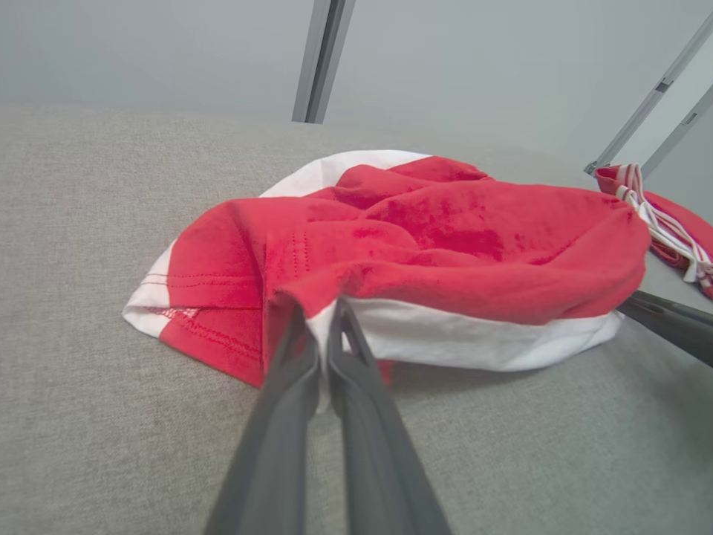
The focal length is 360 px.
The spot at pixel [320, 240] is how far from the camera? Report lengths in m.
0.158 m.
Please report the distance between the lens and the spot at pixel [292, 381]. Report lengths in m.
0.073 m.
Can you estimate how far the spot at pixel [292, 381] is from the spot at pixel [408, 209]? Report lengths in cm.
15.6 cm.
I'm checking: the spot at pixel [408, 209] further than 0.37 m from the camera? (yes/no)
No.
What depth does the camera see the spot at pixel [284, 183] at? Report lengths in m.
0.239 m.
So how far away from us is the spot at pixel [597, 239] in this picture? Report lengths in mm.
245 mm.
